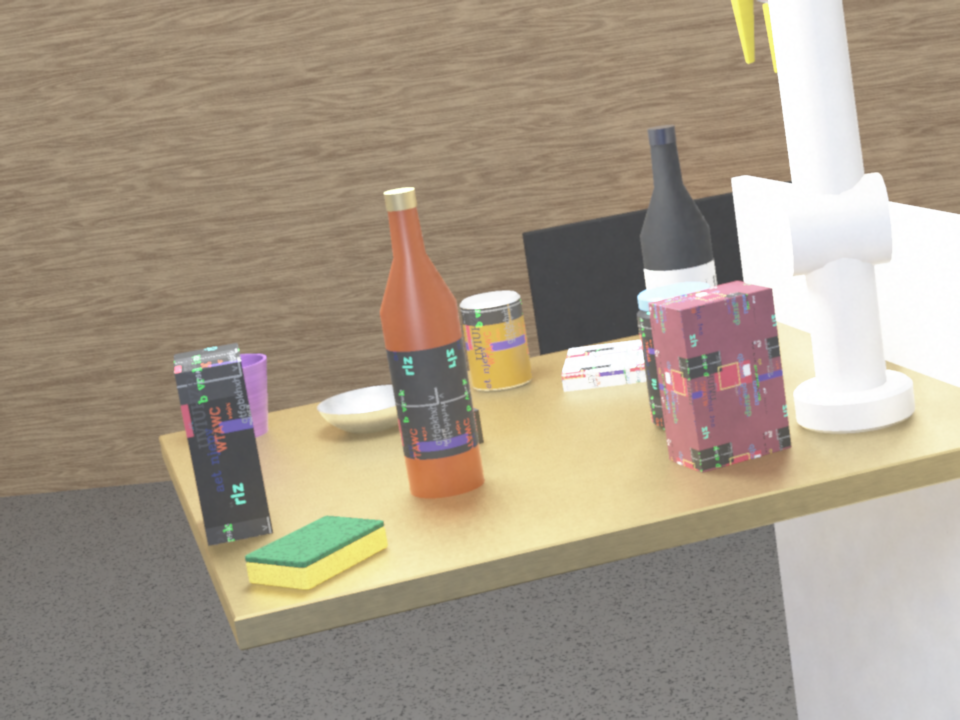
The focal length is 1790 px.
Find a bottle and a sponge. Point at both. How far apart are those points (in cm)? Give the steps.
Bottle: at (427, 364), depth ≈ 173.5 cm
Sponge: at (316, 552), depth ≈ 156.9 cm
Difference in the image plane ≈ 18.8 cm
Depth difference = 173.5 - 156.9 = 16.6 cm
Straight-line distance = sqrt(difference in the image plane^2 + depth difference^2) = sqrt(18.8^2 + 16.6^2) = 25.1 cm
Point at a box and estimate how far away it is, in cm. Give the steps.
Pixel: (720, 375)
Opposite edges: (709, 288), (733, 463)
Size in pixels = sqrt((733 - 709)^2 + (463 - 288)^2) = 177 px
Physical size ≈ 17.0 cm
Depth = focal length * physical size / size in pixels = 1790 * 17.0 / 177 = 171.9 cm
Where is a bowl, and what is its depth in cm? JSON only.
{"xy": [361, 401], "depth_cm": 213.1}
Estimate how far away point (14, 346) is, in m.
5.648
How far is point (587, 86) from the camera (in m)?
5.119
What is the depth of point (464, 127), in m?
5.213
